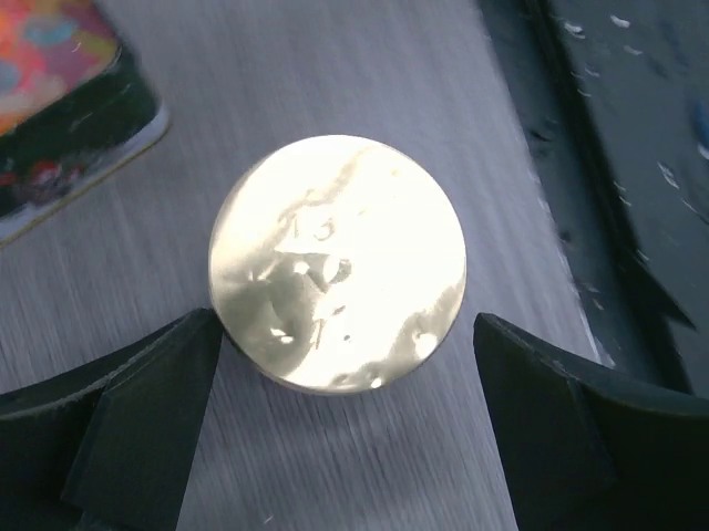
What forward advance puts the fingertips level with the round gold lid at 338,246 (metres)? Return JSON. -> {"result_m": 0.008}
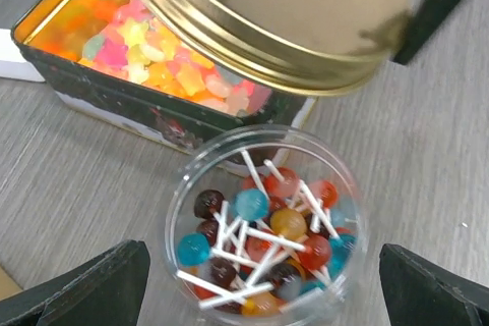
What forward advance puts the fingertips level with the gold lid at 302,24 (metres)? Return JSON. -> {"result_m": 0.006}
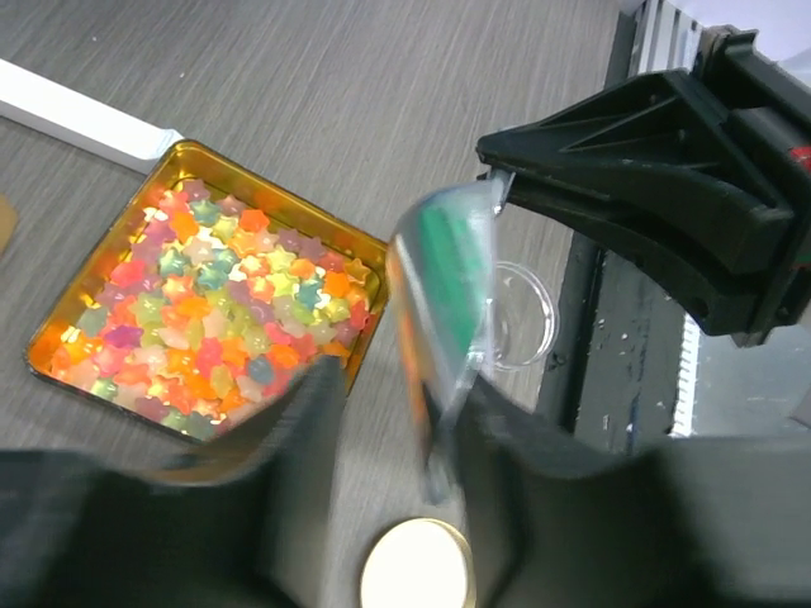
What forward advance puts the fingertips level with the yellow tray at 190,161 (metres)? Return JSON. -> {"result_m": 0.214}
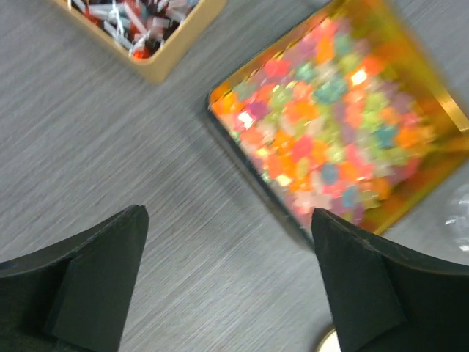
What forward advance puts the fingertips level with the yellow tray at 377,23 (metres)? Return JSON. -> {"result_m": 0.177}
